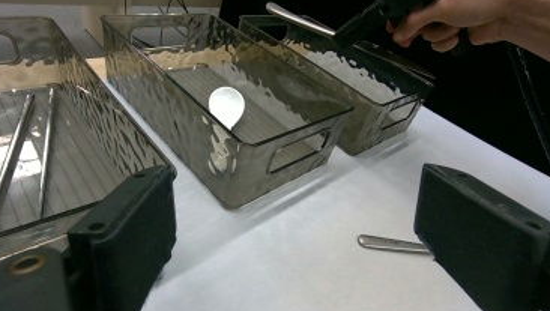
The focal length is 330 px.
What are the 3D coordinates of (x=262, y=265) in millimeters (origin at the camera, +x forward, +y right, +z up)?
(256, -10, -86)

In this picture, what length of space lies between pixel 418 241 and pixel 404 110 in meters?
0.179

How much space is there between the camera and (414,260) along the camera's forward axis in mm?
300

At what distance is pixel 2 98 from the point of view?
1.065ft

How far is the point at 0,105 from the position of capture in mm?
315

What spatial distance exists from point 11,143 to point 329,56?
459mm

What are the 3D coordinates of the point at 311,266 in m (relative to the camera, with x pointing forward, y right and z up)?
(0.267, 0.030, -0.091)

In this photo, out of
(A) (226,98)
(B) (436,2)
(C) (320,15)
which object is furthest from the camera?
(C) (320,15)

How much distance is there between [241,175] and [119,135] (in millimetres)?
103

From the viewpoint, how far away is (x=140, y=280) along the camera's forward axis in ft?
0.244

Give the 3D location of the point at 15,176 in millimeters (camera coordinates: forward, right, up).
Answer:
(256, -208, -17)

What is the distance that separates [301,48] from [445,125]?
285 millimetres

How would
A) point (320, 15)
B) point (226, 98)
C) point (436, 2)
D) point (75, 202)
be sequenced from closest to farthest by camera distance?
point (75, 202)
point (436, 2)
point (226, 98)
point (320, 15)

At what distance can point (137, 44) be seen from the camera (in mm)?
412

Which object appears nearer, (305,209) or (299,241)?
(299,241)

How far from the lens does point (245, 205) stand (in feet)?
0.985

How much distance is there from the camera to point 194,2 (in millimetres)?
1713

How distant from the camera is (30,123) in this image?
0.306 metres

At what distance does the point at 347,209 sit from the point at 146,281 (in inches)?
10.82

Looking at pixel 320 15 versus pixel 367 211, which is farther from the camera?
pixel 320 15

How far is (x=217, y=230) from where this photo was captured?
0.886ft

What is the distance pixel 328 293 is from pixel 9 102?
0.354m

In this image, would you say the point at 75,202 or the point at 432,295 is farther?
the point at 432,295
